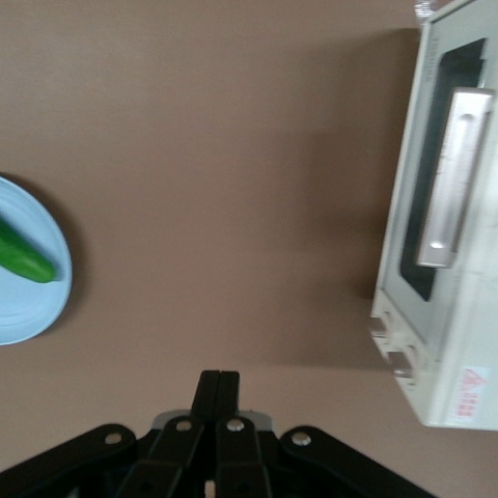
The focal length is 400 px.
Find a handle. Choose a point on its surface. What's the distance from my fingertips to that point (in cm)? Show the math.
Where the fingertips would meet: at (225, 387), depth ≈ 15.5 cm
Handle: at (470, 103), depth ≈ 27.8 cm
Forward = object depth − fingertip depth = 27.8 − 15.5 = 12.3 cm
Right of the fingertips ≈ 16.4 cm
Down from the fingertips ≈ -15.6 cm
Distance = √(forward² + right² + down²) = √(12.3² + 16.4² + (-15.6)²) = 25.8 cm
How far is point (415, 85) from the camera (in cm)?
42.8
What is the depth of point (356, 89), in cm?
45.1
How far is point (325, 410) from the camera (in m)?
0.58
